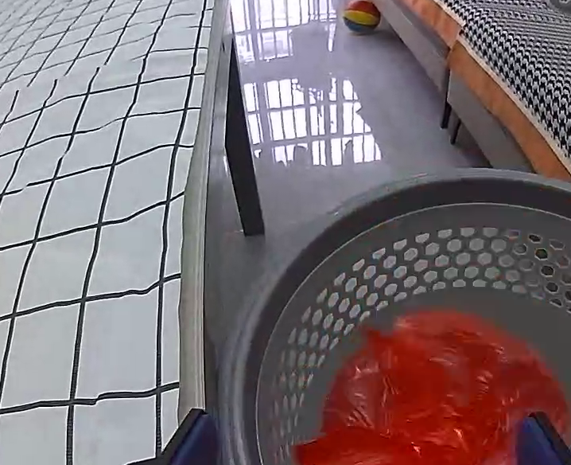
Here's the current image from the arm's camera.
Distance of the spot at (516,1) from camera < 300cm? Yes
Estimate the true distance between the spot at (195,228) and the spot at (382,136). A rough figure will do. 139cm
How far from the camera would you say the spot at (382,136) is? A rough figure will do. 153cm
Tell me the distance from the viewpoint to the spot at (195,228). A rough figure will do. 22cm
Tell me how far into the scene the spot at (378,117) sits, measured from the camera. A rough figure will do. 161cm
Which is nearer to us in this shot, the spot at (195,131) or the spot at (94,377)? The spot at (94,377)
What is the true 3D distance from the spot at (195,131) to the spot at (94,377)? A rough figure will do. 15cm
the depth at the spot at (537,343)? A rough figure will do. 30cm
